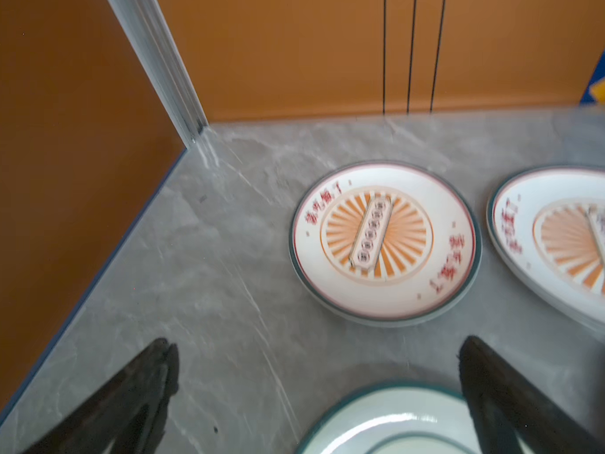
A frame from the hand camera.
Lining my fingers up with the white sunburst plate at pixel (384, 248) takes a sideways move of 7.0 cm to the right.
